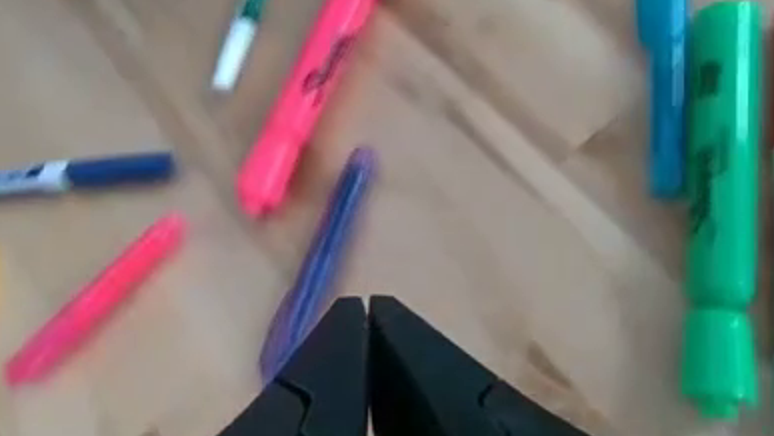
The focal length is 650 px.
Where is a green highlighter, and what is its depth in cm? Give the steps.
Position in the image: (723, 169)
Endpoints: (719, 419), (726, 1)
Apparent span = √((726 - 719)² + (419 - 1)²) = 418 px
Actual span ≈ 12.5 cm
Depth = focal length · actual span / apparent span = 650 · 12.5 / 418 = 19.4 cm
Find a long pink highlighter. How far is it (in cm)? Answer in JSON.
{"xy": [269, 167], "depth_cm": 23.2}
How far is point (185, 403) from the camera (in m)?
0.229
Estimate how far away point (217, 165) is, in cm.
25.5
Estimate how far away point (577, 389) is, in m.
0.193
